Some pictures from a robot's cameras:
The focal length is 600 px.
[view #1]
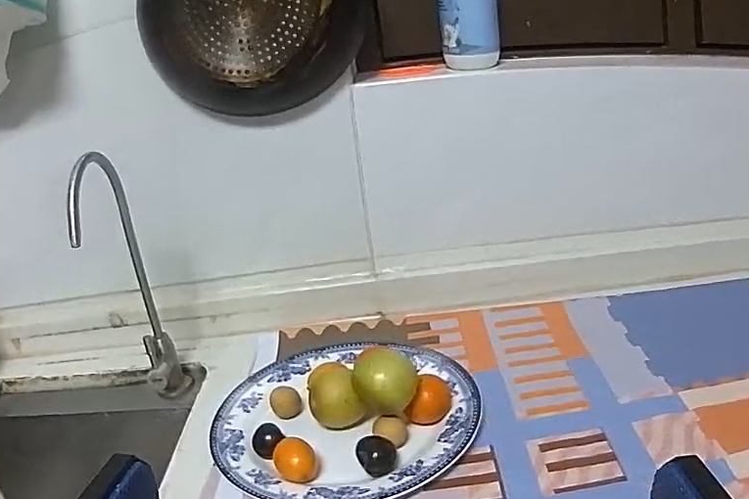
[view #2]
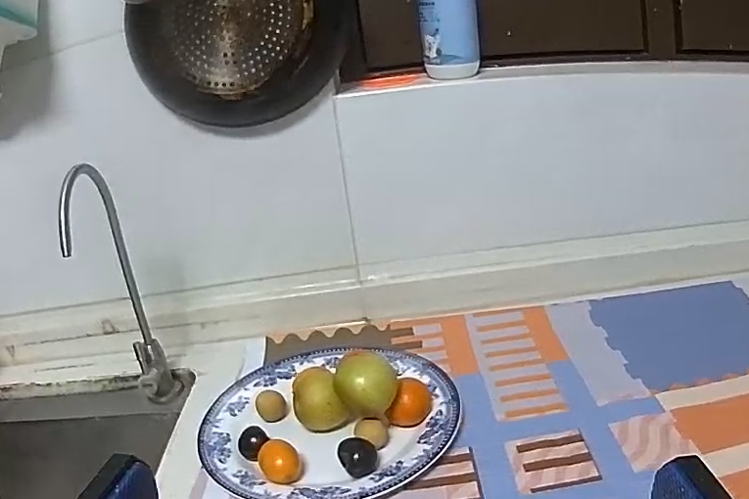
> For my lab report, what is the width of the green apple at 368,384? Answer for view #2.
Approx. 4.8 centimeters
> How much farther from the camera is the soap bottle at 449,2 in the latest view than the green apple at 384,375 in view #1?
12.0 centimeters
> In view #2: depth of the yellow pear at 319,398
Approx. 46.2 centimeters
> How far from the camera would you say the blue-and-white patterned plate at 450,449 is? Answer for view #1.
Approx. 41.7 centimeters
